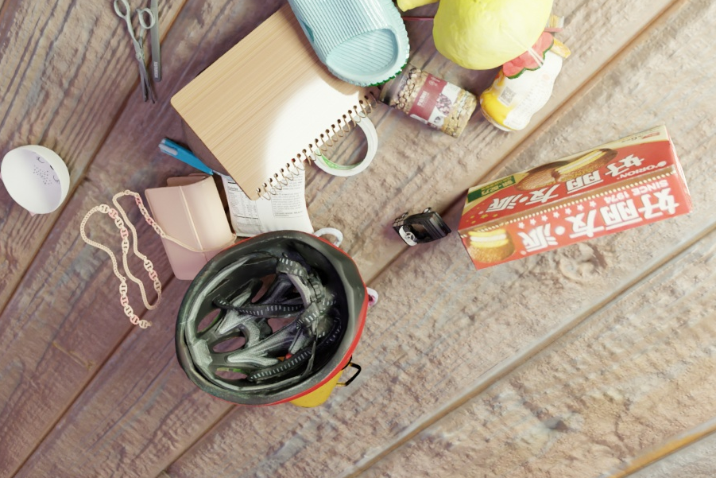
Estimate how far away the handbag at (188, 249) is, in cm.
103.7
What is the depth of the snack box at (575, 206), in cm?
83.1
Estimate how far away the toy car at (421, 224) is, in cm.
94.7
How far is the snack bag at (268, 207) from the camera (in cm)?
102.7
